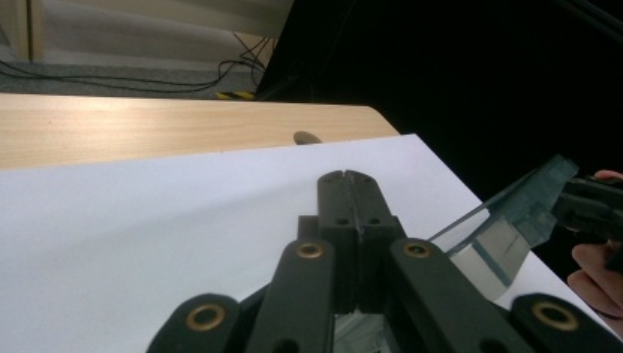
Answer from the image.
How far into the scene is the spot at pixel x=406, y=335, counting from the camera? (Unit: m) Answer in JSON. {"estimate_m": 0.065}
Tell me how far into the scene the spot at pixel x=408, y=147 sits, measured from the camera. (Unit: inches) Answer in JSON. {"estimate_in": 20.8}
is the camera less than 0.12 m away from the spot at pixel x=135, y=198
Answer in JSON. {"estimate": false}
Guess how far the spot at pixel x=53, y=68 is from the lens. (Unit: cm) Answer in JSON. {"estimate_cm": 123.0}
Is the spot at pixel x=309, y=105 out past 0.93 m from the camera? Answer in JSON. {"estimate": false}
